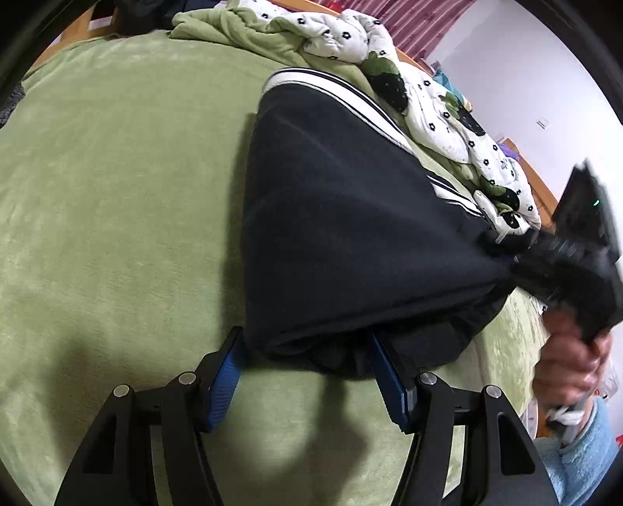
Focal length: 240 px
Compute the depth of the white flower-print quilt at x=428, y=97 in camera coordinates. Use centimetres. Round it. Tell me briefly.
Measured from the camera, the white flower-print quilt at x=428, y=97 is 57 centimetres away.
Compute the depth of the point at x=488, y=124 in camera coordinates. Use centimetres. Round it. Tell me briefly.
Measured from the camera, the point at x=488, y=124 is 113 centimetres away.
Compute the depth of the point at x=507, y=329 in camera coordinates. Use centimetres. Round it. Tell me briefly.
Measured from the camera, the point at x=507, y=329 is 30 centimetres away.
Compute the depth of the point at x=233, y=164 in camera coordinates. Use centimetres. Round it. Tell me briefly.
Measured from the camera, the point at x=233, y=164 is 17 centimetres away.
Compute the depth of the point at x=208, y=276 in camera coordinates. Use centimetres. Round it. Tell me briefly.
Measured from the camera, the point at x=208, y=276 is 12 centimetres away.
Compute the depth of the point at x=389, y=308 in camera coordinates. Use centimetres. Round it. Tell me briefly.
Measured from the camera, the point at x=389, y=308 is 10 centimetres away.
